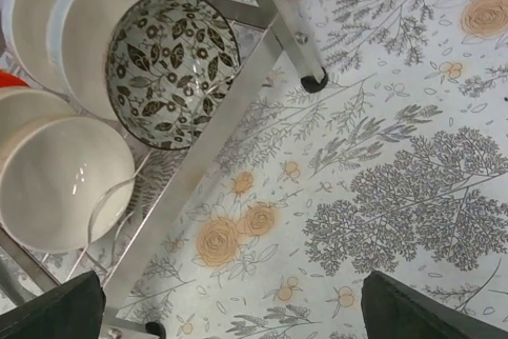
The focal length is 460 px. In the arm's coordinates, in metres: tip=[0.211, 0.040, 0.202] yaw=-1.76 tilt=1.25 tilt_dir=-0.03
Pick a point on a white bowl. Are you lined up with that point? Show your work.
White bowl: pixel (63, 162)
Where the gripper would land if lowered vertically: (356, 336)
Gap right in the picture ≈ -0.206 m
Gap up in the picture ≈ 0.142 m
Picture right, in the arm's axes = (cos(yaw), sin(yaw)) = (cos(-1.76), sin(-1.76)) = (-0.188, -0.982)
Picture up, in the arm's axes = (-sin(yaw), cos(yaw)) = (0.982, -0.188)
Move = gap right × picture right + gap up × picture up = -0.206 × (-0.188, -0.982) + 0.142 × (0.982, -0.188) = (0.178, 0.176) m
Goal = tip + move = (0.211, 0.040) + (0.178, 0.176) = (0.389, 0.216) m
Distance to move = √(0.178² + 0.176²) = 0.250 m
Lined up (within 0.02 m)? 0.250 ≥ 0.02, so no
